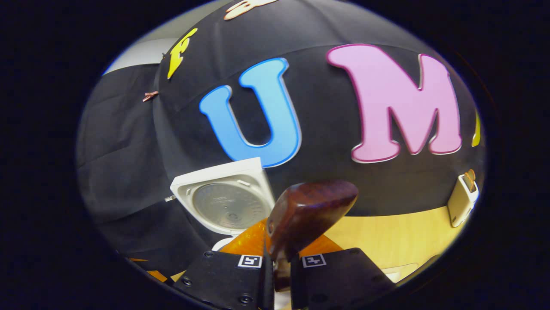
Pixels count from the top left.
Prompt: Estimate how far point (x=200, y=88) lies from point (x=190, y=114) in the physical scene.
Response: Close to 0.124 m.

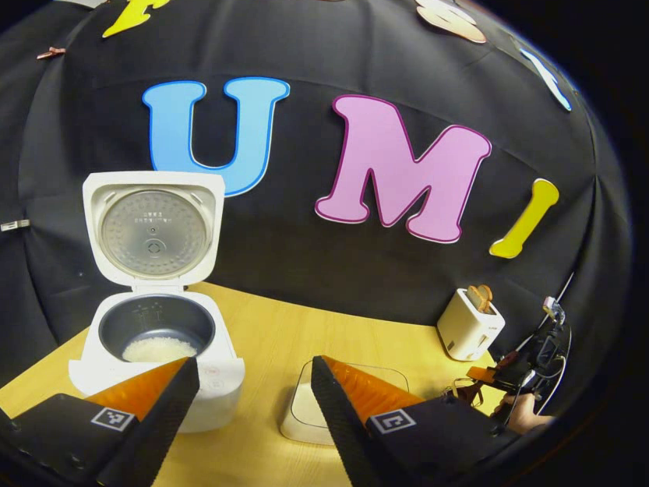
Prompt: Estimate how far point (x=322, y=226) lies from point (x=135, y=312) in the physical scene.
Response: Close to 0.447 m.

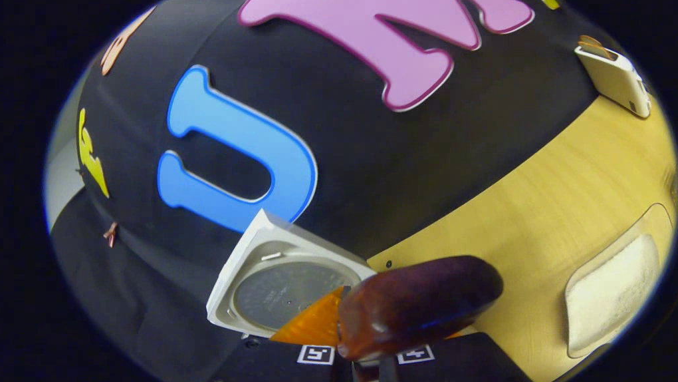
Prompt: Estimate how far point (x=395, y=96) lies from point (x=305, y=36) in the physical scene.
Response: Close to 0.162 m.

